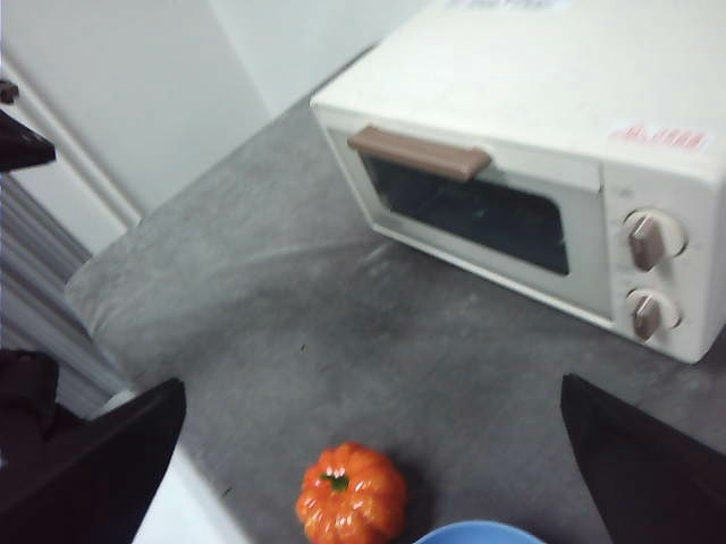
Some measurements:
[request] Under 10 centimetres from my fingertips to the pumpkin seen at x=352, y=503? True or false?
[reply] false
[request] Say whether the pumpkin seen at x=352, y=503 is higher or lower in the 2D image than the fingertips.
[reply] lower
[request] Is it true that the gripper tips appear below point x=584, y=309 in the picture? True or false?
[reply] true
